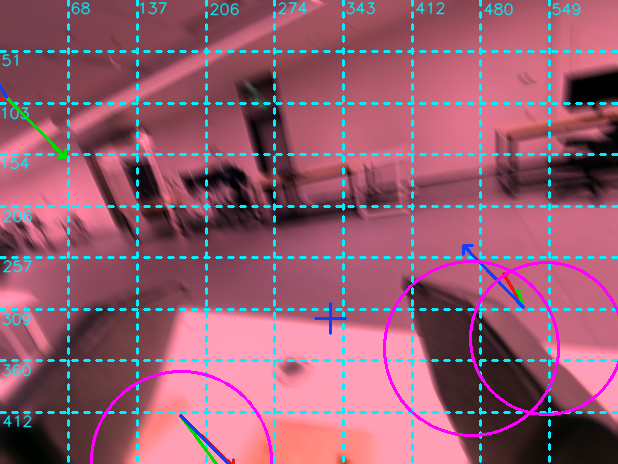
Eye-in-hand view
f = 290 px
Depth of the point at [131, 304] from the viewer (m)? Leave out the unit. 0.071
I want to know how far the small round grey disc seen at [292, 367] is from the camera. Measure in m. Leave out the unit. 0.403
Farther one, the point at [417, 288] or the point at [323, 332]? point at [323, 332]
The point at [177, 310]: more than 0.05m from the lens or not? Yes
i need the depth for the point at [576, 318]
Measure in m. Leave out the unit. 1.158
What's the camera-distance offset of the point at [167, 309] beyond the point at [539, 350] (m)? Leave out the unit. 0.029
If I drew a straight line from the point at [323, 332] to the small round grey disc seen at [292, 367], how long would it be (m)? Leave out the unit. 0.073
